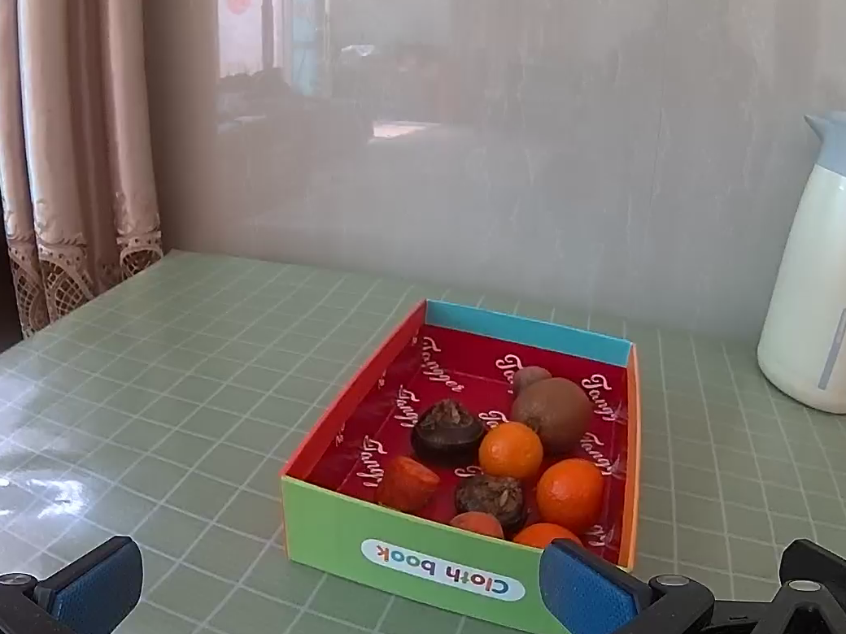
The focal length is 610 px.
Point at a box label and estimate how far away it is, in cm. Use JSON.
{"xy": [404, 559], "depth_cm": 26.6}
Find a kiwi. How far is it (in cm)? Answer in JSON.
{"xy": [553, 409], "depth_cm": 36.0}
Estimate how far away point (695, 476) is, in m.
0.360
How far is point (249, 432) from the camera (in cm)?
39.9
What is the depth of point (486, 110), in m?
0.551
